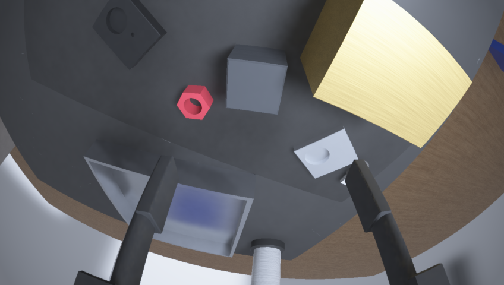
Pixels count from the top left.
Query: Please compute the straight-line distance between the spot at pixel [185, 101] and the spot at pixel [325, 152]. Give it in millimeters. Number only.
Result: 180
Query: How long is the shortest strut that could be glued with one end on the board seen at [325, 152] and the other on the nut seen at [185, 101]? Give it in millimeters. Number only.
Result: 113
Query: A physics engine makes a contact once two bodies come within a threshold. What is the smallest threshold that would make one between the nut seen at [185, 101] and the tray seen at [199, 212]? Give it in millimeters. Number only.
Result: 93
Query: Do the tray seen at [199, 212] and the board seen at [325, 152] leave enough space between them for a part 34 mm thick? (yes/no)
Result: Yes.
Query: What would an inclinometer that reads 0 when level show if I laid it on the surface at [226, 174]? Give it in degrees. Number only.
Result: 90
